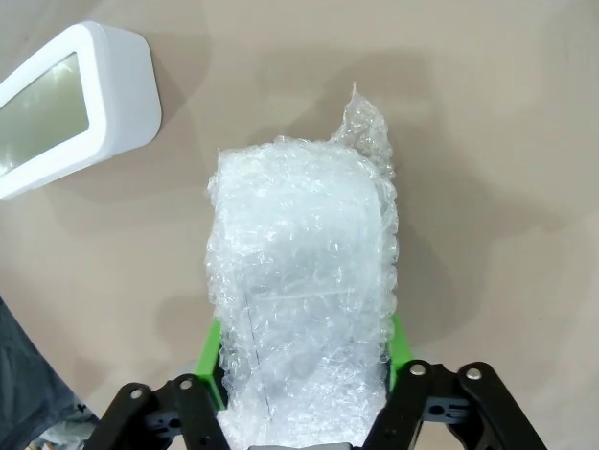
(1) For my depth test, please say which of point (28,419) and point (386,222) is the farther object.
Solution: Point (28,419) is farther.
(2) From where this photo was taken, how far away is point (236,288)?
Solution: Point (236,288) sits about 0.10 metres away.
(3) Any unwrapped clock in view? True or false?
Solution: true
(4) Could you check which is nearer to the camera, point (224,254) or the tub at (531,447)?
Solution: I can't see the tub here.
